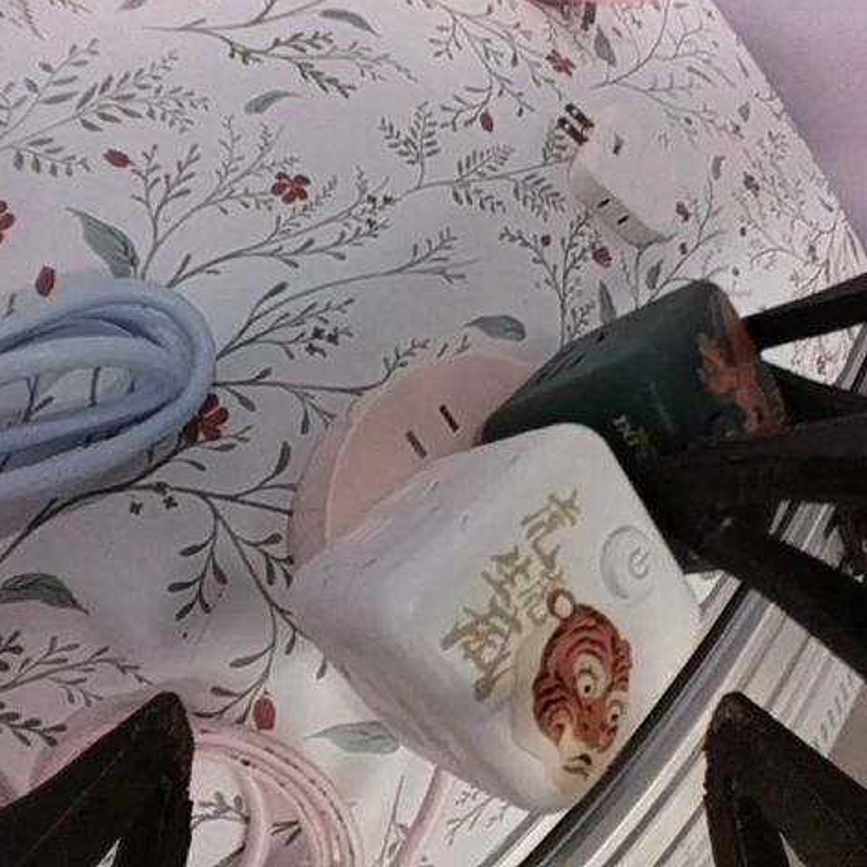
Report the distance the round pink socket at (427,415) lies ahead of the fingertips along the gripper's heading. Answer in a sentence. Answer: The remaining forward travel before the fingers are even with the round pink socket at (427,415) is 90 millimetres.
